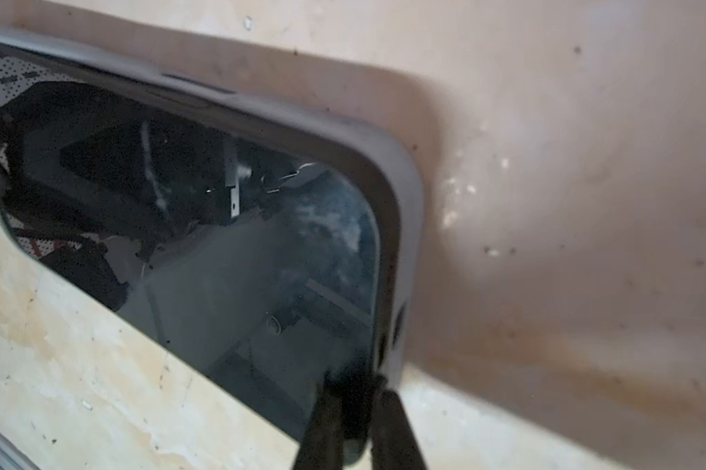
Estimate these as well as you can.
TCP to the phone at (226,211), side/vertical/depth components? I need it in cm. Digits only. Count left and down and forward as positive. [2.6, -3.7, 2.0]
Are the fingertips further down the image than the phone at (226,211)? yes
